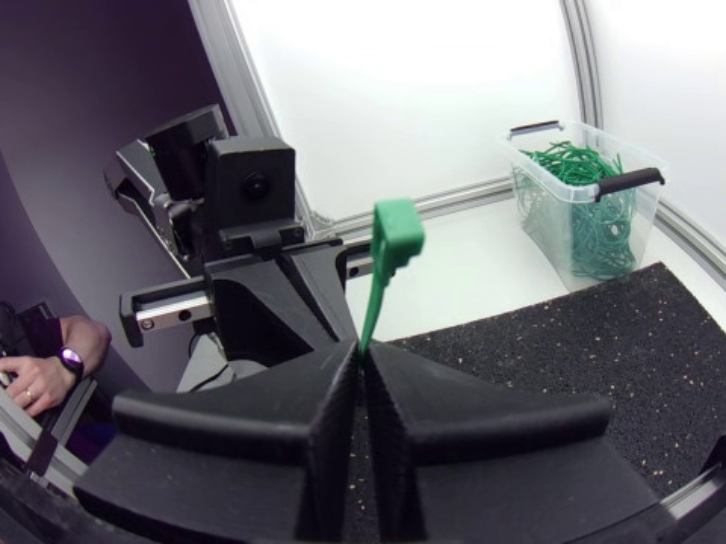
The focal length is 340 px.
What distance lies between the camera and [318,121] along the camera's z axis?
669 mm

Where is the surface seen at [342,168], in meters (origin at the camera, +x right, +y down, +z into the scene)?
(-0.045, -0.226, 0.726)

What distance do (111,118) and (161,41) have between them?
0.80 m

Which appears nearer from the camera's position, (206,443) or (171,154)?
(206,443)

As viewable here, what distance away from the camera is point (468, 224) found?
672 millimetres

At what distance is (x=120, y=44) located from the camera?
4.015 feet

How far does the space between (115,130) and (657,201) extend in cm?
197.8

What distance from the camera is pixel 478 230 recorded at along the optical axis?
64.3 cm

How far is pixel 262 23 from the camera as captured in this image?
0.54m

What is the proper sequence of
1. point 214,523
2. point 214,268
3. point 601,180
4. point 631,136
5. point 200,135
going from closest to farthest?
point 214,523, point 214,268, point 200,135, point 601,180, point 631,136

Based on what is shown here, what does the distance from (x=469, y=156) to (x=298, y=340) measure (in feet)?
2.25

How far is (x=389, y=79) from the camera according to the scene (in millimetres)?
615

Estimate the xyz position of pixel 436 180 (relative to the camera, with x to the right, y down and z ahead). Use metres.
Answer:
(0.163, -0.203, 0.735)

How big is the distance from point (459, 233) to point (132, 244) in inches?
57.42

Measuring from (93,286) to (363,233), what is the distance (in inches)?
46.05

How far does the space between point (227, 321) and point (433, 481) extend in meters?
0.14

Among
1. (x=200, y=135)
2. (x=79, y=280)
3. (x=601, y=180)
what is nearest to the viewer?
(x=200, y=135)

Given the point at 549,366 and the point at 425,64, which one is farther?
the point at 425,64

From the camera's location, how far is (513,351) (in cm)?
38.1

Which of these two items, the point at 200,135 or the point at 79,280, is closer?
the point at 200,135

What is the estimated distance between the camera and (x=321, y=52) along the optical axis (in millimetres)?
585

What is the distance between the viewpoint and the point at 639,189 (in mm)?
329

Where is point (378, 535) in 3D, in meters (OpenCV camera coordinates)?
(0.014, 0.248, 0.252)
